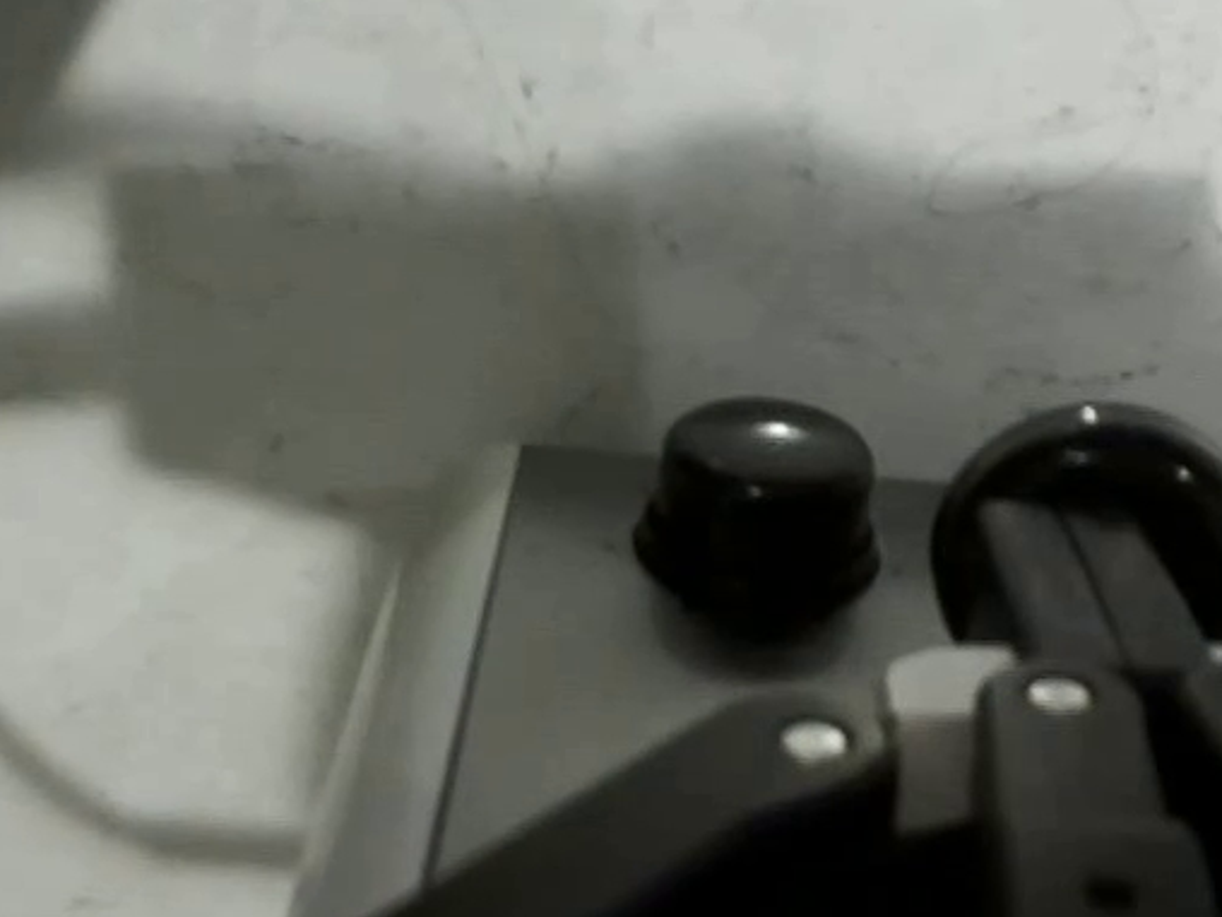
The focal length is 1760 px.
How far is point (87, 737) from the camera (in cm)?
28.4
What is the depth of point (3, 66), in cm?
23.4
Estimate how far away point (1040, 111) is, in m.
0.238
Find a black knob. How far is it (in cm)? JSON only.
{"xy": [751, 537], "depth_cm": 19.9}
